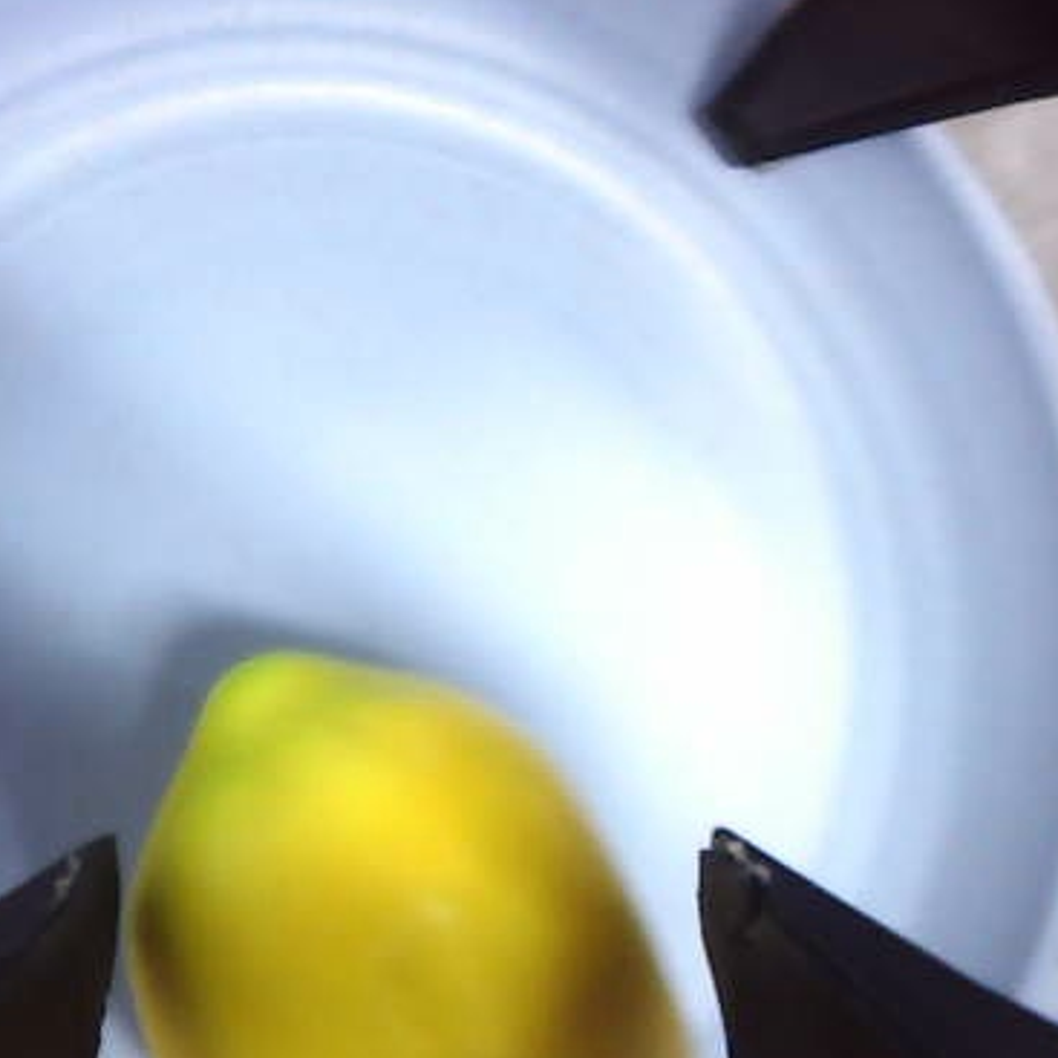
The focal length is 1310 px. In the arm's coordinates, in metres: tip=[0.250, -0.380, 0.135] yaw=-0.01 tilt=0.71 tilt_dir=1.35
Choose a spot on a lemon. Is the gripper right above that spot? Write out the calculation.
Lemon: pixel (407, 1027)
Going straight down, the gripper lands at: (407, 882)
Offset right in the picture ≈ 0.000 m
Offset up in the picture ≈ -0.014 m
Picture right, in the arm's axes = (cos(yaw), sin(yaw)) = (cos(-0.01), sin(-0.01)) = (1.000, -0.010)
Picture up, in the arm's axes = (-sin(yaw), cos(yaw)) = (0.010, 1.000)
Move = offset right · picture right + offset up · picture up = 0.000 · (1.000, -0.010) + (-0.014) · (0.010, 1.000) = (0.000, -0.014) m
Target = tip + move = (0.250, -0.380) + (0.000, -0.014) = (0.250, -0.394) m
Length of the move = √(0.000² + (-0.014)²) = 0.014 m
Lined up (within 0.02 m)? 0.014 < 0.02, so yes
